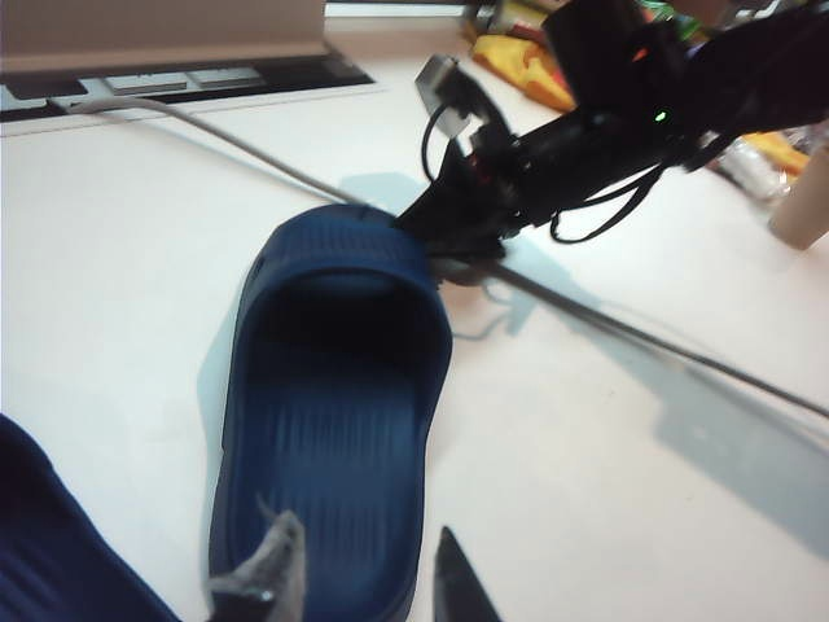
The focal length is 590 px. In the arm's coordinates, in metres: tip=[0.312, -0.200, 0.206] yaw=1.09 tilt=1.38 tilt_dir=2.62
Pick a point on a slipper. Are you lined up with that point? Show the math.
Slipper: at (343, 337)
Spot straight below the gripper: below the picture
Error right in the picture ~ -0.006 m
Error up in the picture ~ 0.189 m
Picture right, in the arm's axes = (cos(yaw), sin(yaw)) = (cos(1.09), sin(1.09)) = (0.462, 0.887)
Picture up, in the arm's axes = (-sin(yaw), cos(yaw)) = (-0.887, 0.462)
Move = error right * picture right + error up * picture up = -0.006 * (0.462, 0.887) + 0.189 * (-0.887, 0.462) = (-0.170, 0.082) m
New position = tip + move = (0.312, -0.200) + (-0.170, 0.082) = (0.142, -0.118) m
Length of the move = sqrt((-0.170)**2 + 0.082**2) = 0.189 m
Lined up (within 0.02 m)? 0.189 >= 0.02, so no
